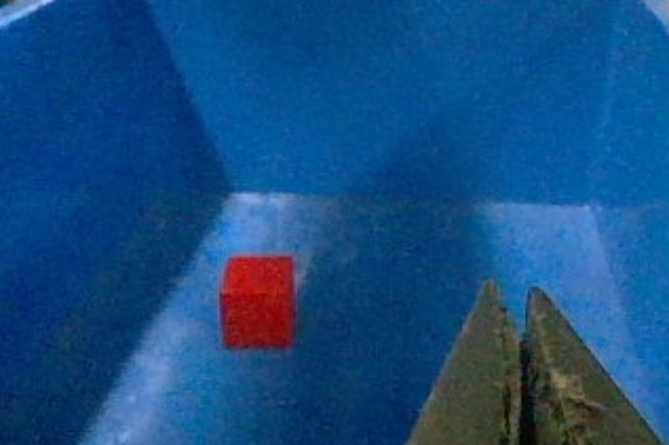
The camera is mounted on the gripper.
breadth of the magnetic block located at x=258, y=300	3.8 cm
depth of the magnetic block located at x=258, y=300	43.5 cm
